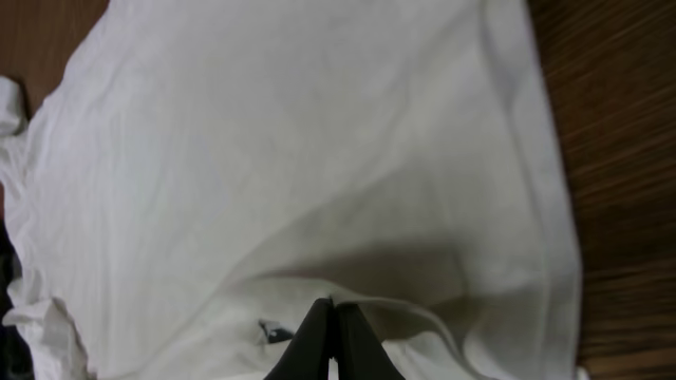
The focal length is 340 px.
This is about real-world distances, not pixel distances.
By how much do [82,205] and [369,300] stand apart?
0.290 metres

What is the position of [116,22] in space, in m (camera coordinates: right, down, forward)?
(-0.141, -0.107, 0.218)

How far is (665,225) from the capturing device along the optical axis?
0.262 feet

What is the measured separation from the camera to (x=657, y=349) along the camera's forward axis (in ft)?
0.278

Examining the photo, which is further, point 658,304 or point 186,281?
point 186,281

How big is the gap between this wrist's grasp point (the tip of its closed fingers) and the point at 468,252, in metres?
0.045

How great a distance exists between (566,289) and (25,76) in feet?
1.574

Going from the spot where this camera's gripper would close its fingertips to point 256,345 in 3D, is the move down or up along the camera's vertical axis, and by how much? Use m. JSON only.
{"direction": "down", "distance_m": 0.047}

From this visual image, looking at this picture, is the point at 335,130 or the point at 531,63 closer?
the point at 531,63

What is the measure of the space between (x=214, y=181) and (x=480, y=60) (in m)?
0.135

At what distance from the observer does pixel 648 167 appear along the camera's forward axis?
0.080 metres

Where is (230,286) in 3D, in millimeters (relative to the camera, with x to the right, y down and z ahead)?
(-56, 53, 184)

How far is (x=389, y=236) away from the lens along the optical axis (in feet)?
0.398

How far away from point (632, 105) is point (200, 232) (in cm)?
19.1

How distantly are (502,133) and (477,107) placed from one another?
0.010 m

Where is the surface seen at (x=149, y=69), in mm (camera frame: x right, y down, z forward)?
(-110, -71, 201)

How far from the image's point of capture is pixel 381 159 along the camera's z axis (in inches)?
4.63

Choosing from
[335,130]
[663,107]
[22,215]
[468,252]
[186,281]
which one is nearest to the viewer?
[663,107]

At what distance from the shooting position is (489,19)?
0.093 meters

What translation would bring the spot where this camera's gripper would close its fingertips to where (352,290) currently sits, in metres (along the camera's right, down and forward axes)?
(0.007, 0.005, 0.040)

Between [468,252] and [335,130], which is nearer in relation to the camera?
[468,252]

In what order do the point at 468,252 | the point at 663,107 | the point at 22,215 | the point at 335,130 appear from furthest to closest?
the point at 22,215, the point at 335,130, the point at 468,252, the point at 663,107

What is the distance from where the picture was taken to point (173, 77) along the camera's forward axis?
0.186 m

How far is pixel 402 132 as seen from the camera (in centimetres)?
11.1

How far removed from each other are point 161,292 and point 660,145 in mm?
264

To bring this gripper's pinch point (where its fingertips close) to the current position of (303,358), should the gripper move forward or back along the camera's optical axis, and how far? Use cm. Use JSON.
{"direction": "back", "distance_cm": 3.4}

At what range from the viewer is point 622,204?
0.275 feet
